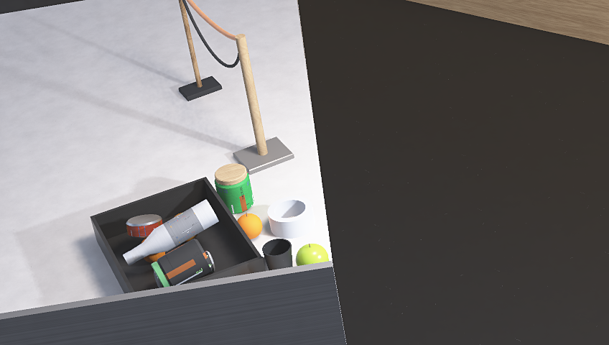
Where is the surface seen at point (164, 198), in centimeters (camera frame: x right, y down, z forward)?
(-34.3, 6.2, 356.1)

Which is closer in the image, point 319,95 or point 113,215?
point 113,215

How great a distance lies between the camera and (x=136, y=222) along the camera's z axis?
3.428 m

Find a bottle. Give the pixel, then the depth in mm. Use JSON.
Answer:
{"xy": [174, 231], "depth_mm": 3356}

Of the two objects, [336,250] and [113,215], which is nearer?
[113,215]

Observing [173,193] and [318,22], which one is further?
[318,22]

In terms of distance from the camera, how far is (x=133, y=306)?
111.68 inches

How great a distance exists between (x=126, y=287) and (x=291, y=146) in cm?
71.5

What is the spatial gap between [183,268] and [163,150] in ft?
2.309

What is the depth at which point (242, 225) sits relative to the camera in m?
3.434

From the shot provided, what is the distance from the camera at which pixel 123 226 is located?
3.555m

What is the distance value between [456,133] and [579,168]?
53.5cm

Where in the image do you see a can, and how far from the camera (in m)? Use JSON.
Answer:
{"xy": [143, 225], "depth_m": 3.410}

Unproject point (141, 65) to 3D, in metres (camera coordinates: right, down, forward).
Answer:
(-0.480, -0.315, 4.305)

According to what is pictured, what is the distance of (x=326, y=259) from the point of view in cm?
328.1

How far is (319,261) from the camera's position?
128.60 inches

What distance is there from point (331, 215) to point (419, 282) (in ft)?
1.734

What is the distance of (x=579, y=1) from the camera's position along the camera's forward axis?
5.898 metres

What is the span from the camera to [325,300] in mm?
2858
